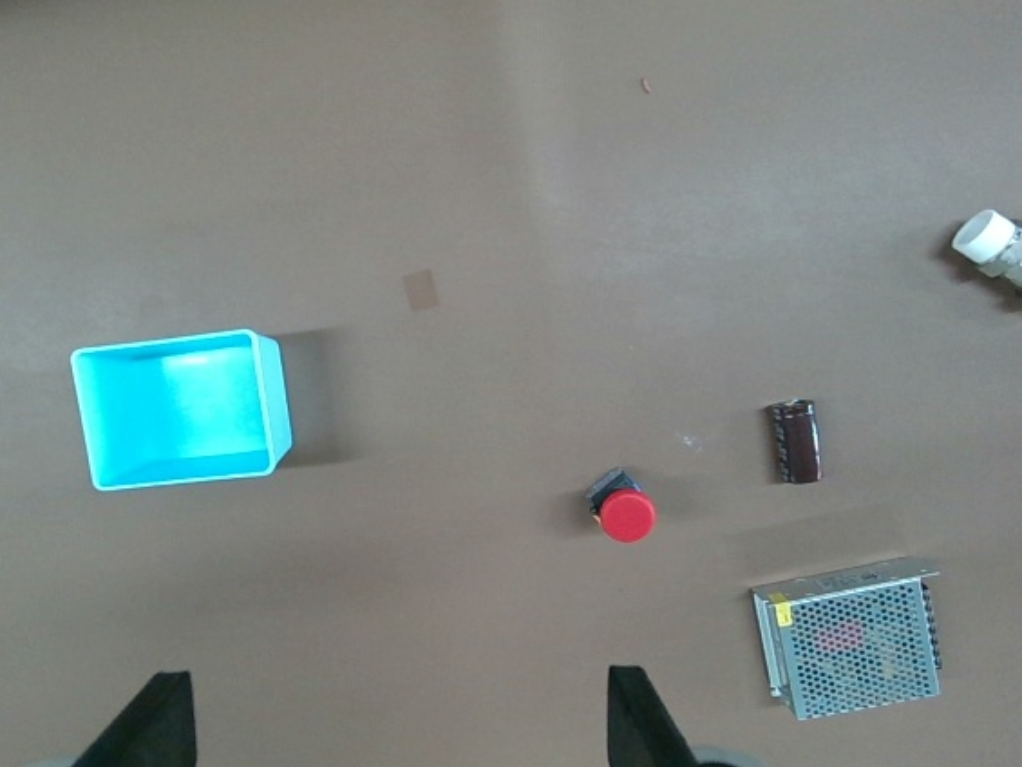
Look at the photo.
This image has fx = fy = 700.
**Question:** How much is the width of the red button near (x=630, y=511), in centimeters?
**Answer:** Approximately 3.9 cm

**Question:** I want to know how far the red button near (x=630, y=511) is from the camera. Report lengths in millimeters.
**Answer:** Approximately 496 mm

